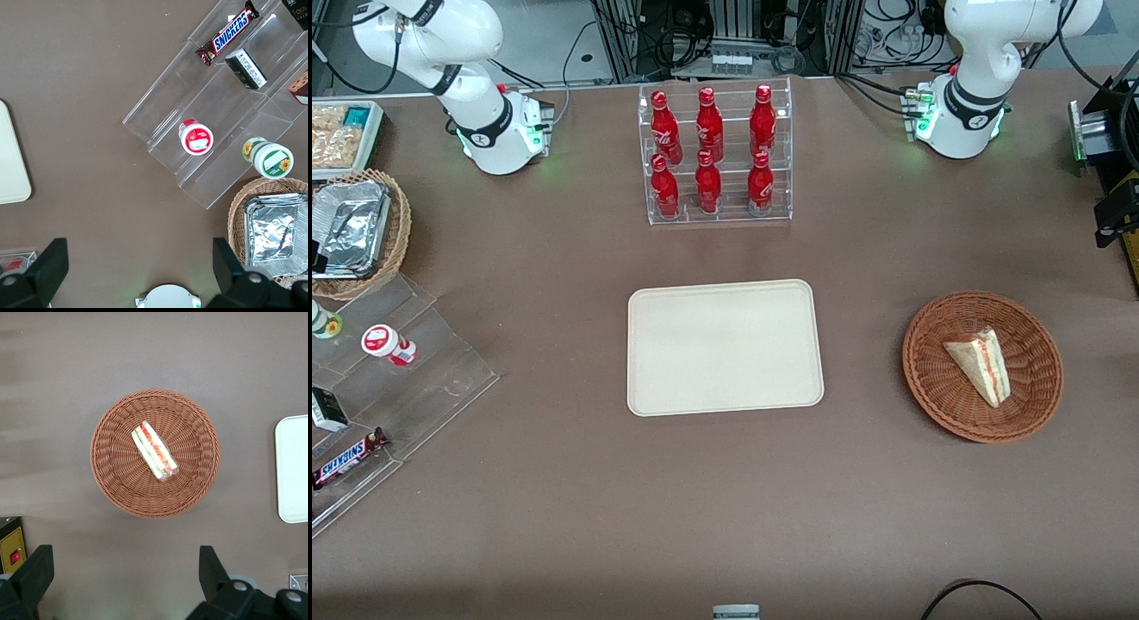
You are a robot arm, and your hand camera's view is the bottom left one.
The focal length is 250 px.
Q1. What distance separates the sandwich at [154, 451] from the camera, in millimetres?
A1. 520 millimetres

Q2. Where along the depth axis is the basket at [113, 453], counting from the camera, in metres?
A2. 0.606 metres

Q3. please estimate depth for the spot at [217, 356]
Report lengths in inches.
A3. 23.1 inches

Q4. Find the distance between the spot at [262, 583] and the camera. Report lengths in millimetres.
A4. 666 millimetres

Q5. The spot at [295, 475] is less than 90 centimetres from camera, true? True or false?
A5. true

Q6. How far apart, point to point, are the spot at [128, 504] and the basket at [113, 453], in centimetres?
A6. 12.8 centimetres

